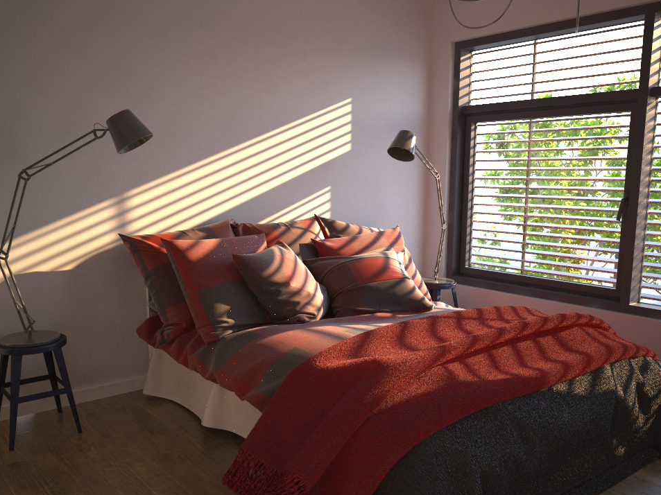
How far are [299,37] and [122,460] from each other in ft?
9.60

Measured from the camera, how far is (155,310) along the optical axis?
363 centimetres

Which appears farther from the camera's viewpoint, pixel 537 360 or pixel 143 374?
pixel 143 374

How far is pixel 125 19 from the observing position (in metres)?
3.49

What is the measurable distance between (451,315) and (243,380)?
1055 millimetres

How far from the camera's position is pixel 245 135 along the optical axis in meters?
4.05

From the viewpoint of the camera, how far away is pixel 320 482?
2.12 meters

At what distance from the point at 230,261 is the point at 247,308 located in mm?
282

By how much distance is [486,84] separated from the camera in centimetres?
493

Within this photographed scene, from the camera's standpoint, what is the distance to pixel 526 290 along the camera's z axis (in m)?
4.63

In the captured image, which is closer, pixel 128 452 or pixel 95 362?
pixel 128 452

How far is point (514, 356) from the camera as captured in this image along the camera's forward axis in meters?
2.66

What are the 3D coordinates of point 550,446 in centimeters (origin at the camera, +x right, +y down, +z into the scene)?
(84, 76, 232)

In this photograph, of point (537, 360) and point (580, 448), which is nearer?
point (580, 448)

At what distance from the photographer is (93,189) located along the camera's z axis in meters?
3.45

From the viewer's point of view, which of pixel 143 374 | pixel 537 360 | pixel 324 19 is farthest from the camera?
pixel 324 19

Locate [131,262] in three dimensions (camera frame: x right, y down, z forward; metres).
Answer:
(-1.18, 0.09, 3.63)

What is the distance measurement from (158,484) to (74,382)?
3.91 feet

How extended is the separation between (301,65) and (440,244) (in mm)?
1700

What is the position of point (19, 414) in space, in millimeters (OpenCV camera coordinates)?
(-1689, 910, 3286)

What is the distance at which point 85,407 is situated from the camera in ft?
11.2

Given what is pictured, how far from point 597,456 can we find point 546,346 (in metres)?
0.51

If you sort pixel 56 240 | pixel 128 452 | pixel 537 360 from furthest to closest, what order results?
1. pixel 56 240
2. pixel 128 452
3. pixel 537 360
